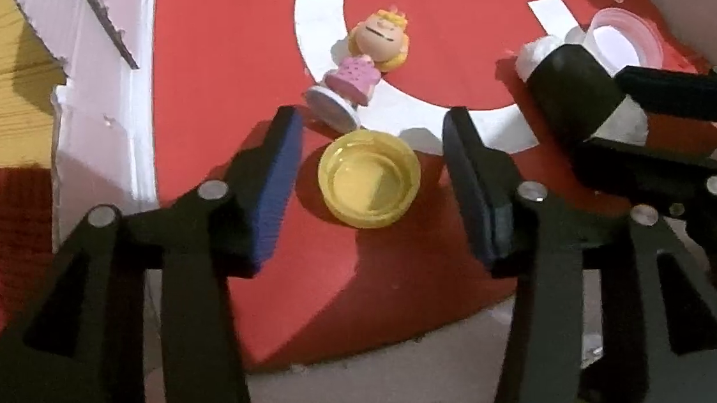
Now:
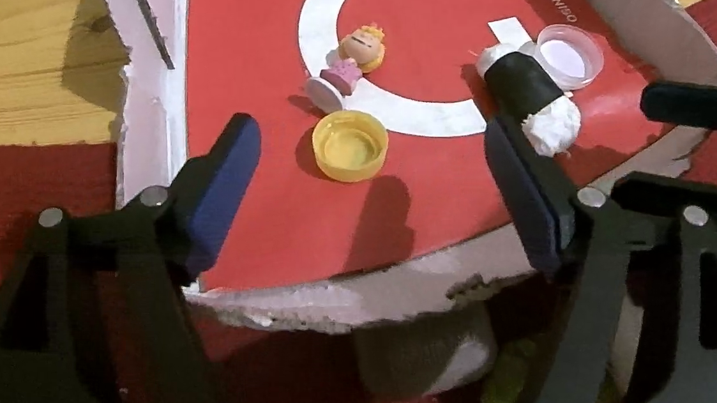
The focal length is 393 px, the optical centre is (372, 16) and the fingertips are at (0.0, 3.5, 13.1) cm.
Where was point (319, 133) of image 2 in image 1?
[326, 162]
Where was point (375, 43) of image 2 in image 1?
[396, 34]
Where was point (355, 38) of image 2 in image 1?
[370, 28]
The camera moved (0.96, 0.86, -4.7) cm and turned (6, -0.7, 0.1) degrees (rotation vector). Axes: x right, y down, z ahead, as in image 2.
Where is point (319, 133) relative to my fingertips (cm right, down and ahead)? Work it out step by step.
Match in image 1: (326, 162)
Lens distortion: small
With the camera's turn undone = (326, 162) rotated by (-6, 0.7, -0.1) degrees = (329, 211)
Disparity in y = 211 - 133 = 78 px
Pixels from centre = 211 - 16 = 195 px
Depth = (focal length * move down - pixels from centre * move ahead) / disparity = (393 * 0.86 - 195 * (-4.7)) / 78 = (337.98 - (-916.5)) / 78 = 1254.48 / 78 = 16.1 cm
Right of the camera = (x - centre x) * depth / focal length = (319 - 372) * 16.1 / 393 = -2.2 cm
Down from the camera = (y - centre y) * depth / focal length = (133 - 16) * 16.1 / 393 = 4.8 cm
Offset = (right, down, depth) - fingertips = (-2.2, 4.8, 16.1) - (0.0, 3.5, 13.1) = (-2.2, 1.3, 3.0) cm
Would the fingertips close on that exact spot? no
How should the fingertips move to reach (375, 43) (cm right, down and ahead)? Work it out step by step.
Match in image 1: (396, 34)
Lens distortion: small
With the camera's turn undone = (396, 34) rotated by (-6, 0.7, -0.1) degrees = (401, 76)
Disparity in y = 76 - 43 = 33 px
Pixels from centre = 76 - 16 = 60 px
Depth = (focal length * move down - pixels from centre * move ahead) / disparity = (393 * 0.86 - 60 * (-4.7)) / 33 = (337.98 - (-282)) / 33 = 619.98 / 33 = 18.8 cm
Right of the camera = (x - centre x) * depth / focal length = (375 - 372) * 18.8 / 393 = 0.1 cm
Down from the camera = (y - centre y) * depth / focal length = (43 - 16) * 18.8 / 393 = 1.3 cm
Offset = (right, down, depth) - fingertips = (0.1, 1.3, 18.8) - (0.0, 3.5, 13.1) = (0.1, -2.2, 5.7) cm
Would the fingertips close on that exact spot? no
